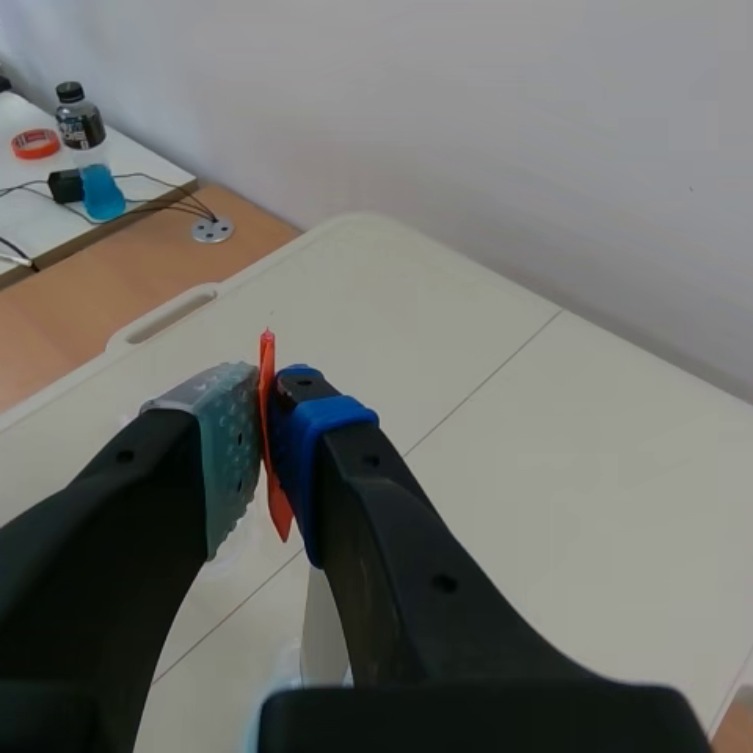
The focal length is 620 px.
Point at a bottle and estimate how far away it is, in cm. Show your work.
Location: (82, 126)
Edge pixels: (66, 82), (112, 218)
Span in pixels = sqrt((112 - 66)**2 + (218 - 82)**2) = 144 px
Real span ~ 22.6 cm
Distance from the camera = focal length * real span / span in pixels = 620 * 22.6 / 144 = 97.3 cm
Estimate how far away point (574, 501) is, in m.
0.454
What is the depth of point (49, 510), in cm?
7.5
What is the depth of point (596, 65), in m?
0.559
